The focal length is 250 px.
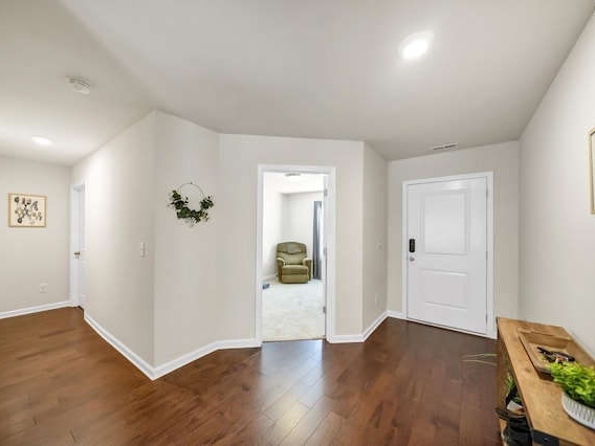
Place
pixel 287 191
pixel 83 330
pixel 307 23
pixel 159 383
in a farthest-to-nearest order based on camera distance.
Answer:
pixel 287 191
pixel 83 330
pixel 159 383
pixel 307 23

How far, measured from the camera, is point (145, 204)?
2276 mm

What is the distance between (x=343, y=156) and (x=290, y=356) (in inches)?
91.5

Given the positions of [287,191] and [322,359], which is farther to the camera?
[287,191]

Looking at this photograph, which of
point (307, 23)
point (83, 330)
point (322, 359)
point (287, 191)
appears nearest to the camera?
point (307, 23)

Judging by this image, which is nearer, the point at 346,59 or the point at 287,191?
the point at 346,59

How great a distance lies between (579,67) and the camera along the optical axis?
1.52m

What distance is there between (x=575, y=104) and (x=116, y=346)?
4.31m

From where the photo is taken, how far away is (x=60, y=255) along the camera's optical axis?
13.4ft

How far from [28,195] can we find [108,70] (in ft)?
12.3

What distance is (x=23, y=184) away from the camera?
373cm

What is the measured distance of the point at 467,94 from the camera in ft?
6.73

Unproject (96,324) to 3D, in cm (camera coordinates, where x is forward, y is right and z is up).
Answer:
(312, -260, -131)

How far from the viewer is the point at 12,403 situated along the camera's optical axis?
180cm

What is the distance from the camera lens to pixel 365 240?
3.18 meters

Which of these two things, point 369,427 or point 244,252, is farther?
point 244,252

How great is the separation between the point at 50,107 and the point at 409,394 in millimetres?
3949

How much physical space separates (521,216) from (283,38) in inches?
124

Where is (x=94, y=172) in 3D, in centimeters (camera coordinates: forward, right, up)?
(327, -275, 69)

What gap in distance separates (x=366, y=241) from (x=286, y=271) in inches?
127

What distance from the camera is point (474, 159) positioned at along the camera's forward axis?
3.39 metres

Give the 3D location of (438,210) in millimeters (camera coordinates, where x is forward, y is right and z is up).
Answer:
(3605, 1923, 166)

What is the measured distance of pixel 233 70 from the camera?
1666 mm
